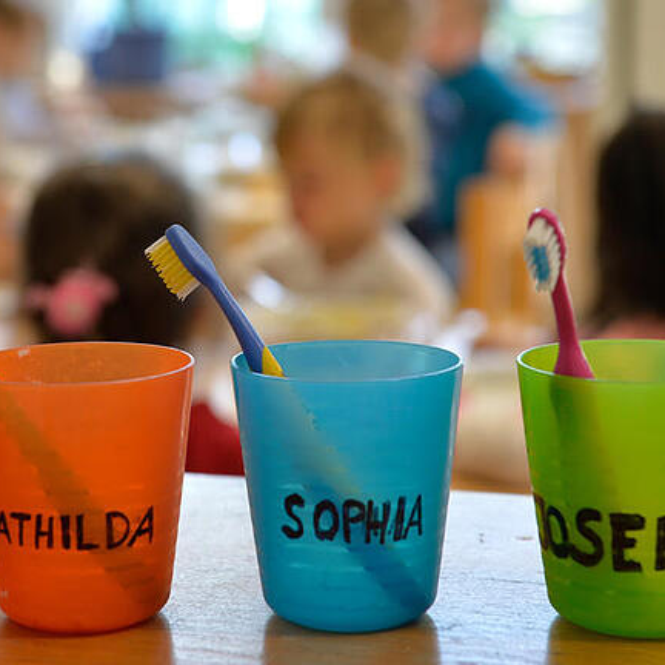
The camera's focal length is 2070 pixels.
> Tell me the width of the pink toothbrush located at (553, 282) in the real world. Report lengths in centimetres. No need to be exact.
about 1 cm
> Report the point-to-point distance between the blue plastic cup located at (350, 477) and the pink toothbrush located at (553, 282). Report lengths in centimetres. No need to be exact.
about 9 cm
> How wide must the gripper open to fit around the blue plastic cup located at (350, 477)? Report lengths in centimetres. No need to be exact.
about 7 cm
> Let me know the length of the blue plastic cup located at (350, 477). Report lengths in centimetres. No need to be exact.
about 10 cm
